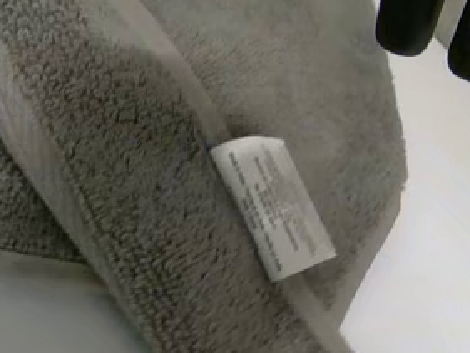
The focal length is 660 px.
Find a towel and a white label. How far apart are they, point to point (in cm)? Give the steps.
Towel: at (99, 64), depth ~ 20.0 cm
White label: at (255, 164), depth ~ 21.4 cm
Gap across the image ~ 5.6 cm
Depth gap = 21.4 - 20.0 = 1.4 cm
Straight-line distance = sqrt(gap across the image**2 + depth gap**2) = sqrt(5.6**2 + 1.4**2) = 5.8 cm
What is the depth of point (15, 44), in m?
0.189
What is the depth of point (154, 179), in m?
0.199
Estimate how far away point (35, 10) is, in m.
0.195
